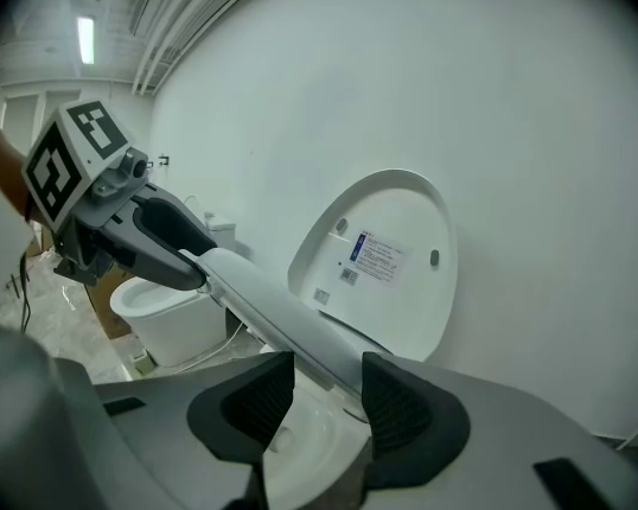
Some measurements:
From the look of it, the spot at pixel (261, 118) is 72 centimeters from the camera.
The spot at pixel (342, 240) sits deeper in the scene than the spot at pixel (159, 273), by 40 centimeters.
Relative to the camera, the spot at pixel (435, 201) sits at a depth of 39 centimeters.
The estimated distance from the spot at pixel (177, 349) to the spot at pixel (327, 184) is 101 centimeters.
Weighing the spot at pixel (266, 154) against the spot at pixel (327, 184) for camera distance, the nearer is the spot at pixel (327, 184).
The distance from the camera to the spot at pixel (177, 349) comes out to 68 centimeters.
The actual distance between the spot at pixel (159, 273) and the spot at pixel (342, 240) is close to 45 centimeters.
